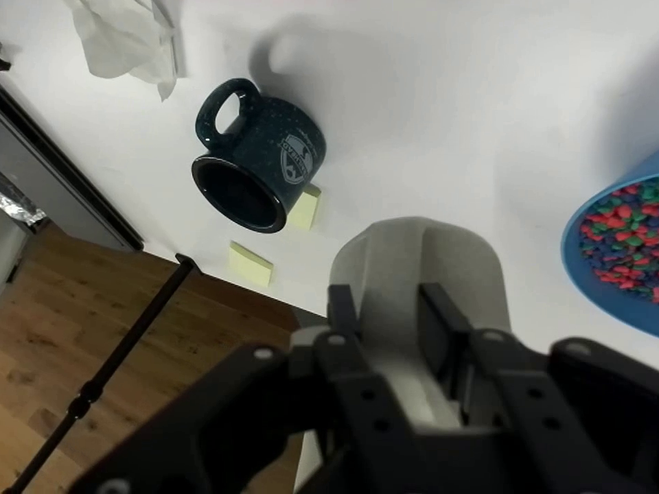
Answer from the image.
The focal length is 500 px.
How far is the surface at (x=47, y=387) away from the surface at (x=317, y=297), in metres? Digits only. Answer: 2.069
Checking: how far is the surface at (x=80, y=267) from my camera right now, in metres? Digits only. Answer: 2.722
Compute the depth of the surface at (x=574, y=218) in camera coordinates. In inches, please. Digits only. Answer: 13.9
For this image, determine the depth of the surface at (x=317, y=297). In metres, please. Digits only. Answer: 0.815
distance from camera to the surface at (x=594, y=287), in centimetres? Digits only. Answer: 39.9
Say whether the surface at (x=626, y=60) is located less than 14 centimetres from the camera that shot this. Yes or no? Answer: No.
